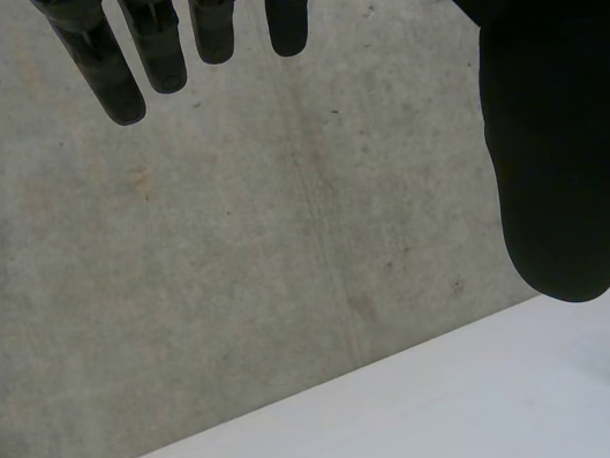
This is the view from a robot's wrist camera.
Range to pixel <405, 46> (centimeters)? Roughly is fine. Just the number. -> 76
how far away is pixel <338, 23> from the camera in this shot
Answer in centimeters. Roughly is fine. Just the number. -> 73
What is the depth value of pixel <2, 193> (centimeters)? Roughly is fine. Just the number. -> 63
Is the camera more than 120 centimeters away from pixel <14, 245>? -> No
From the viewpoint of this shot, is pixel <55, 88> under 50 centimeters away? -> No
